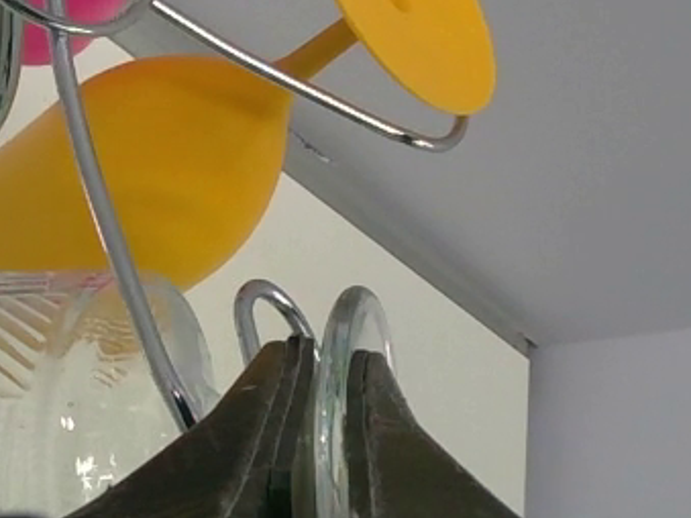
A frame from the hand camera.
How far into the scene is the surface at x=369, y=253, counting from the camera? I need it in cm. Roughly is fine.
83cm
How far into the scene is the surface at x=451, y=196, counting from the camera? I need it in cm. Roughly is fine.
83cm
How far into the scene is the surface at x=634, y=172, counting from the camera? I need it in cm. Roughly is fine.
75cm
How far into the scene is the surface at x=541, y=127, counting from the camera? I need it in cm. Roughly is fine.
71cm
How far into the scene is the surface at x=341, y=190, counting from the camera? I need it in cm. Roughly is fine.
82cm
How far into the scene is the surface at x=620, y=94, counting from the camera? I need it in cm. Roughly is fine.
66cm
